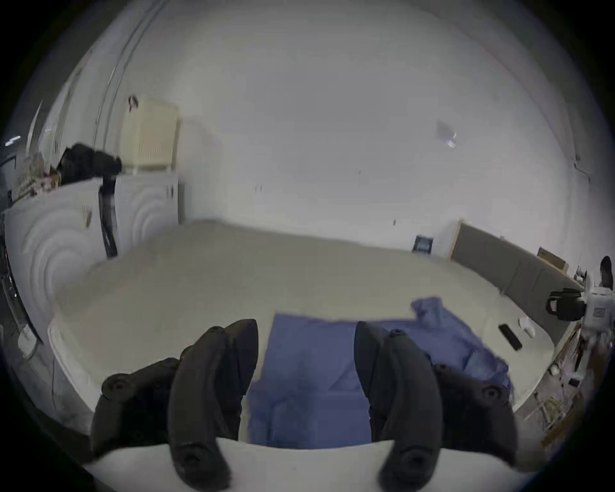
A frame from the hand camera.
point [206, 138] depth estimate: 1037 mm
point [276, 282] vs point [310, 171] farther: point [310, 171]
depth order point [402, 237] vs point [341, 129] - farther: point [402, 237]
camera range to point [228, 175]: 1131 mm
range point [276, 282] to point [228, 175]: 938 mm
line length point [206, 138] to point [341, 129]: 962 mm
